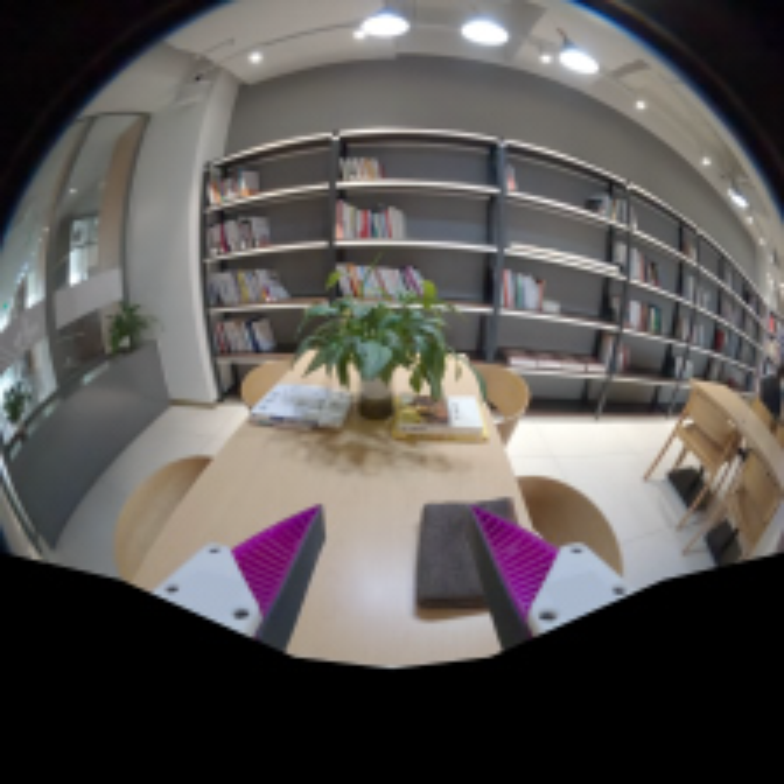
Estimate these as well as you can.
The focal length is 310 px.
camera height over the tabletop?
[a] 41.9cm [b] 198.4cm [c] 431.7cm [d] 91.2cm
[a]
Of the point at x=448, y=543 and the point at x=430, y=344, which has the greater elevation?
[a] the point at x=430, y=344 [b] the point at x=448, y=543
[a]
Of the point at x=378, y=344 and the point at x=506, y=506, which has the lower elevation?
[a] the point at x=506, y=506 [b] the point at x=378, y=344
[a]
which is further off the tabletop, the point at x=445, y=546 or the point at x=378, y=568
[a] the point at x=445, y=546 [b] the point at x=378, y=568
[a]
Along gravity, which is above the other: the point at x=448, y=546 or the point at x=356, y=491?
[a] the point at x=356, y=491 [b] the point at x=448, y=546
[b]
